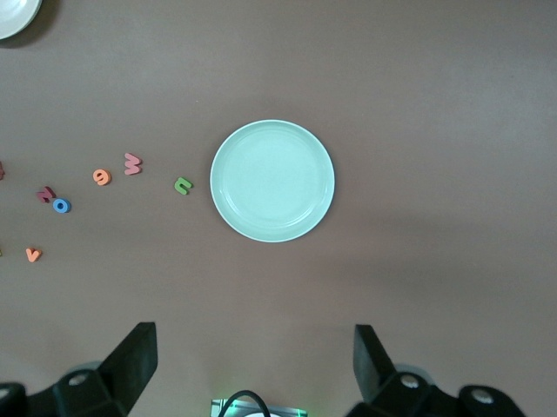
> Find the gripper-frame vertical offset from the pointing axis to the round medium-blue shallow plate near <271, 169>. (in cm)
Jog 8.0 centimeters up.
